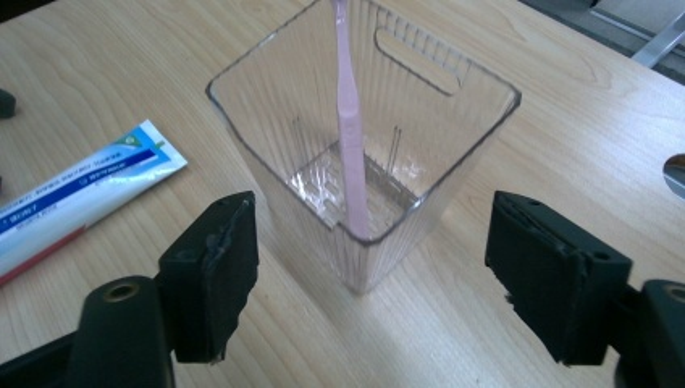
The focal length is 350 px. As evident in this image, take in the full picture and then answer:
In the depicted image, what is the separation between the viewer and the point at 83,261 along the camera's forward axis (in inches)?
9.20

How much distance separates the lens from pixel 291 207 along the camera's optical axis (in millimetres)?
180

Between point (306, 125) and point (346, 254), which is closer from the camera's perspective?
point (346, 254)

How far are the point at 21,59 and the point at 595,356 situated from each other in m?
0.473

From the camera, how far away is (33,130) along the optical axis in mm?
291

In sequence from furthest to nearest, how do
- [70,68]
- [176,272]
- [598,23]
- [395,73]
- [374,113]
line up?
[598,23] → [70,68] → [374,113] → [395,73] → [176,272]

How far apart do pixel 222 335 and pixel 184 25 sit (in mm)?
365

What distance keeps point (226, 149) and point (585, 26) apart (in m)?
1.487

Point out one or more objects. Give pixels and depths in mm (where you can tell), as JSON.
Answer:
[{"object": "pink toothbrush", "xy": [349, 122], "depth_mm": 183}, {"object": "clear ribbed plastic cup", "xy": [364, 162]}]

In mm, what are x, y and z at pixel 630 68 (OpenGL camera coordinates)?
(253, 109, -305)

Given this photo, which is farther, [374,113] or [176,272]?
[374,113]

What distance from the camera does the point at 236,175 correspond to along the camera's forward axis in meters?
0.263

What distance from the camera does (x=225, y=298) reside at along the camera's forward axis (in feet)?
0.246

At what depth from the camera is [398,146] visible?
23.0 centimetres

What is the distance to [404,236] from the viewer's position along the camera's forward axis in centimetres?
16.0

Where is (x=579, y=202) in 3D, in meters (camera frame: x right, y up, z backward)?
(0.166, -0.007, -0.244)

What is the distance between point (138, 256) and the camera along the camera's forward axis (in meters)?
0.234

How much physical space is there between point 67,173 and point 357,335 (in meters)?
0.223
